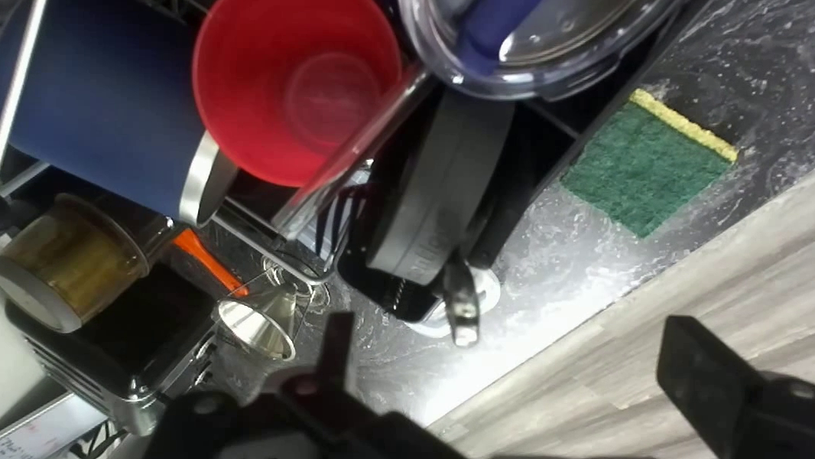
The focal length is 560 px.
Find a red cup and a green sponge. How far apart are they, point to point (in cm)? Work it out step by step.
Red cup: at (297, 58), depth ≈ 27.2 cm
Green sponge: at (651, 160), depth ≈ 34.0 cm
Gap across the image ≈ 20.4 cm
Depth gap = 34.0 − 27.2 = 6.8 cm
Straight-line distance = √(gap across the image² + depth gap²) = √(20.4² + 6.8²) = 21.5 cm
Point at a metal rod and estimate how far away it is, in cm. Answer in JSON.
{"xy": [32, 27], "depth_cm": 22.8}
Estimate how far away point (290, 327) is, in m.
0.675
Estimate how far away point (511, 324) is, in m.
0.552
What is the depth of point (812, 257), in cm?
132.7
